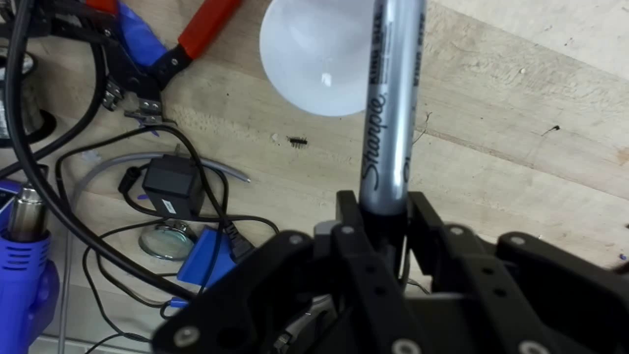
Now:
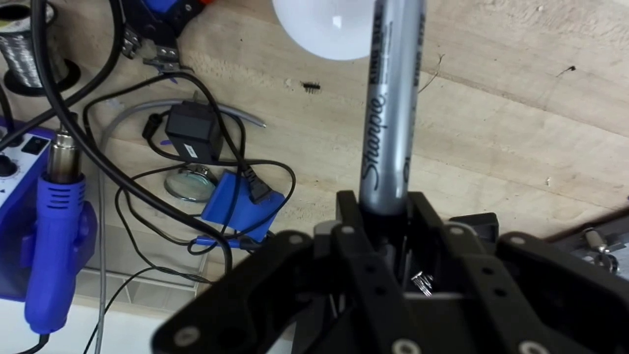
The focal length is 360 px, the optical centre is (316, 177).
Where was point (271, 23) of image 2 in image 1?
[258, 79]
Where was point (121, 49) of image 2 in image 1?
[102, 101]
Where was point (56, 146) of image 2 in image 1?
[20, 201]
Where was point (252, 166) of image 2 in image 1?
[235, 222]
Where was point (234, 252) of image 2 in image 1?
hidden
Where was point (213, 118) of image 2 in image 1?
[194, 172]
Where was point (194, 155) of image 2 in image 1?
[173, 211]
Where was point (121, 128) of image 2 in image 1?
[96, 181]
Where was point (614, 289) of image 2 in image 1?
on the gripper
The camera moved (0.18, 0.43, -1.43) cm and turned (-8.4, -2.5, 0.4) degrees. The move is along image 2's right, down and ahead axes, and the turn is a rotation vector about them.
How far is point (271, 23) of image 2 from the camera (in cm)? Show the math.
In image 1: (258, 79)
Lens distortion: small
Without the rotation = (258, 79) rotated by (8.4, 2.5, -0.4) degrees = (271, 21)
Disparity in y = 21 - 23 = -2 px, too small to triangulate
Estimated depth: about 28.1 cm
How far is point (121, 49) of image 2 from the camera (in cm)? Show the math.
In image 1: (102, 101)
Lens distortion: small
Without the rotation = (102, 101) rotated by (8.4, 2.5, -0.4) degrees = (114, 48)
Disparity in x = 114 - 121 = -7 px, too small to triangulate
Estimated depth: about 29.5 cm
